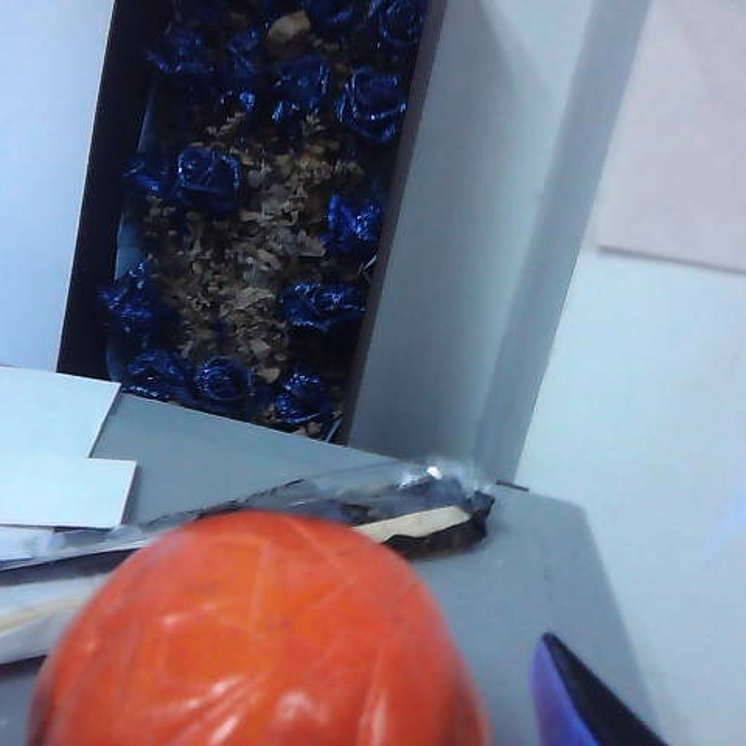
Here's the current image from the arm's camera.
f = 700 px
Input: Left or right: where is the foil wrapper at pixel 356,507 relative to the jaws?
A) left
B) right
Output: B)
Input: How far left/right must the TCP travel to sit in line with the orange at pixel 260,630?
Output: Left 1 millimeter.
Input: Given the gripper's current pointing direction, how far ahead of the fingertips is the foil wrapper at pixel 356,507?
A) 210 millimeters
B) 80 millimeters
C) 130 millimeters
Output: C)
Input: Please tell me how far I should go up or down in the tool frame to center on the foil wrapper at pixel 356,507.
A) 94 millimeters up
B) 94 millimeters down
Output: B)
